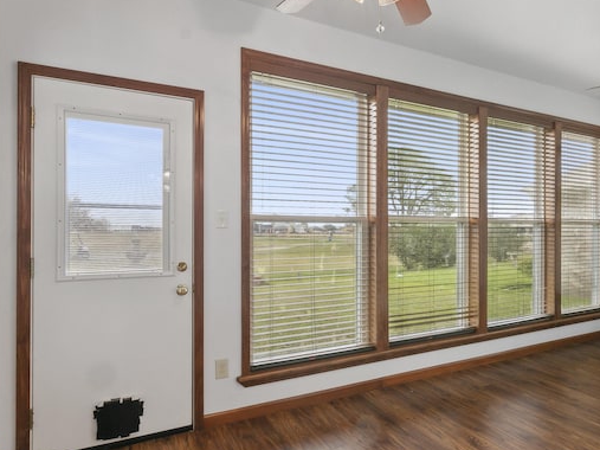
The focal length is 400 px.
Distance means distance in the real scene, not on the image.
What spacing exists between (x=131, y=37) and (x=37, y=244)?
1.28 m

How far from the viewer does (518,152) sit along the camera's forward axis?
3923 mm

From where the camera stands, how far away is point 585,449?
218 centimetres

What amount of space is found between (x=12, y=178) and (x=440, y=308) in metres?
3.20

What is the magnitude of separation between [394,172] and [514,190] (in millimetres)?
1512

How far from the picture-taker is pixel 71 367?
2272 millimetres

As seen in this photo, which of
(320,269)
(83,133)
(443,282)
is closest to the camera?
(83,133)

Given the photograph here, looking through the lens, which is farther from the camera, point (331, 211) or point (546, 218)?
point (546, 218)

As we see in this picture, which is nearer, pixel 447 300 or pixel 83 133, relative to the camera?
pixel 83 133

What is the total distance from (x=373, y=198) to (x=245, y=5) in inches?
63.7

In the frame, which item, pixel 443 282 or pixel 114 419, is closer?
pixel 114 419

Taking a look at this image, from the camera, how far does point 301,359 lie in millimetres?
2905

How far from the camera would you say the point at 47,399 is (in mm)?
2232

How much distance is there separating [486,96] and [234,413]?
3417mm

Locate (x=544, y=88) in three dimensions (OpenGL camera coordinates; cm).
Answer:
(256, 143, -403)

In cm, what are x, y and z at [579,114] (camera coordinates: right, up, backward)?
(314, 124, -431)

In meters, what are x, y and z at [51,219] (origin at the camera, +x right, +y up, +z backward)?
(-1.32, 0.03, -2.25)

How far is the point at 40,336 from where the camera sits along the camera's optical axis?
7.31 feet

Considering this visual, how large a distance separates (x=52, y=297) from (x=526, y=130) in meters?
4.26

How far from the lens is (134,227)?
2412 mm

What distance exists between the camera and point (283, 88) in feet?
9.40

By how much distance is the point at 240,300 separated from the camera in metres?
2.68

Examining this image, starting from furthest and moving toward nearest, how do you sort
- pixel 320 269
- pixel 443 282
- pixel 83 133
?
pixel 443 282 > pixel 320 269 > pixel 83 133
